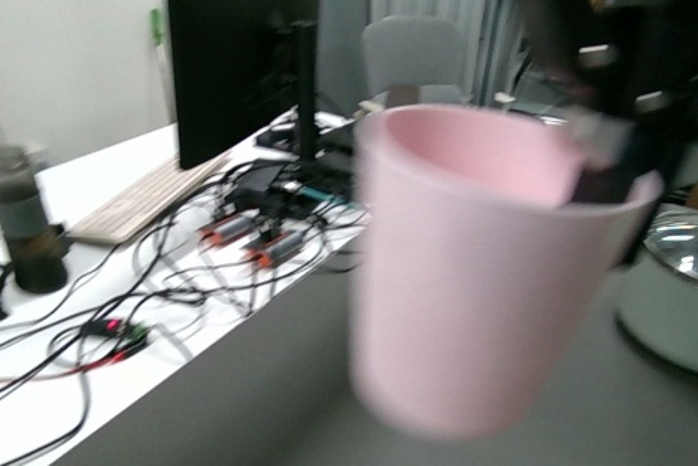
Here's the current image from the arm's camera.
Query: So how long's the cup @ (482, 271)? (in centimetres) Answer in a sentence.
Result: It's 15.1 centimetres long.
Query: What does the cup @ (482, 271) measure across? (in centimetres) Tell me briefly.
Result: Maybe 10.3 centimetres.
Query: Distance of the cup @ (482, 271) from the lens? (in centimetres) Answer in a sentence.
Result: I'd estimate 21.9 centimetres.
